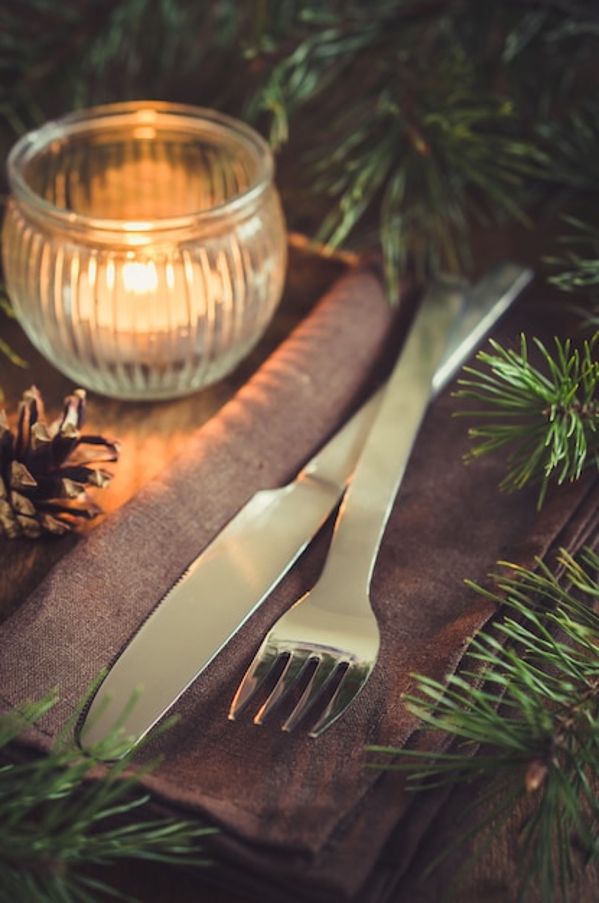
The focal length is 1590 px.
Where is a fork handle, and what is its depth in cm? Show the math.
Position in the image: (388, 449)
Opposite edges: (334, 610), (449, 282)
Apparent size = sqrt((449 - 334)^2 + (610 - 282)^2) = 348 px
True size ≈ 10.3 cm
Depth = focal length * true size / apparent size = 1590 * 10.3 / 348 = 47.1 cm
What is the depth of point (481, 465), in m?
0.472
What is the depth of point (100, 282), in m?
0.468
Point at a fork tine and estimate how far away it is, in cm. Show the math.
Position in the image: (342, 696)
Opposite edges: (313, 736), (367, 662)
Apparent size = sqrt((367 - 313)^2 + (736 - 662)^2) = 92 px
True size ≈ 2.2 cm
Depth = focal length * true size / apparent size = 1590 * 2.2 / 92 = 38.0 cm
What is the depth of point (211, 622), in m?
0.406
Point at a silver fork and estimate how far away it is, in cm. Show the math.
Position in the image: (342, 589)
Opposite edges: (286, 727), (451, 286)
Apparent size = sqrt((451 - 286)^2 + (727 - 286)^2) = 471 px
True size ≈ 12.5 cm
Depth = focal length * true size / apparent size = 1590 * 12.5 / 471 = 42.2 cm
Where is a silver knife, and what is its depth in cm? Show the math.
Position in the image: (256, 554)
Opposite edges: (82, 745), (516, 264)
Apparent size = sqrt((516 - 82)^2 + (745 - 264)^2) = 648 px
True size ≈ 17.1 cm
Depth = focal length * true size / apparent size = 1590 * 17.1 / 648 = 42.0 cm
